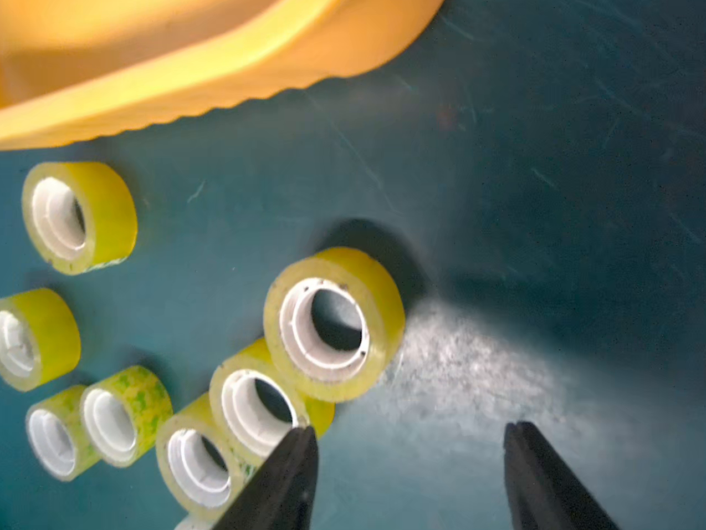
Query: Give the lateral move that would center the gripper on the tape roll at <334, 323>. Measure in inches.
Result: left: 1
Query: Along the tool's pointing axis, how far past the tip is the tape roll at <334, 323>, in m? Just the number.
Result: 0.06
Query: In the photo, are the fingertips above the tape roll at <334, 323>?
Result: no
